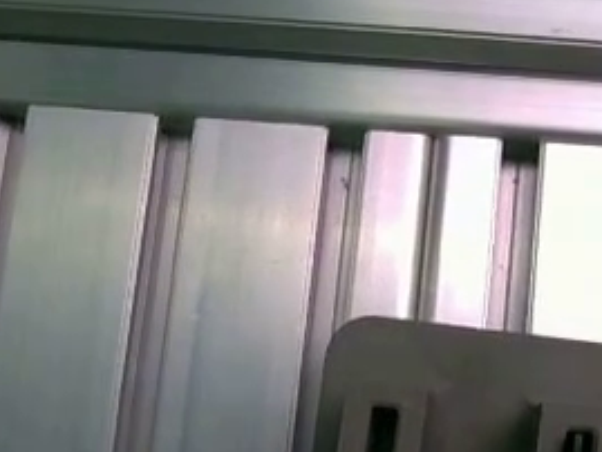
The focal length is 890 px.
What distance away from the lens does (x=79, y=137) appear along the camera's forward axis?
0.209 m

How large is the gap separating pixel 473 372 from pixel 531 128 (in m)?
0.056

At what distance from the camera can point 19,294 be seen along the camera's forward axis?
0.203 metres

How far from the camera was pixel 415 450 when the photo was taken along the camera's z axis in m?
0.159

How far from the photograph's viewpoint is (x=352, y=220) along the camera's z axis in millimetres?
197

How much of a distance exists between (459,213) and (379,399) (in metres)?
0.050

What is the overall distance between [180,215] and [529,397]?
0.282ft

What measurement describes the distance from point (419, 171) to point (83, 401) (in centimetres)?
8.8

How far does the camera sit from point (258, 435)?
18.8 centimetres

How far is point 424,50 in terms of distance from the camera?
0.200 meters

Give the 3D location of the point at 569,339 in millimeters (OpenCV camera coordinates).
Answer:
(55, 23, 177)

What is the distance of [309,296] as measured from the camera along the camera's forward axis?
194 mm

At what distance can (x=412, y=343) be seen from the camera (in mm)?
182

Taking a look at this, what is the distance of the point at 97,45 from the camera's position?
214 mm

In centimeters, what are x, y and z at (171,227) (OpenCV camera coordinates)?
(-2.8, 0.1, 20.3)

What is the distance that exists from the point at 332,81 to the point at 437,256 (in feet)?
0.149

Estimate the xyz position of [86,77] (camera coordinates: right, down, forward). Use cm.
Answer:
(-4.7, -3.2, 21.1)

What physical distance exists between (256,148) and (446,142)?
0.042 metres
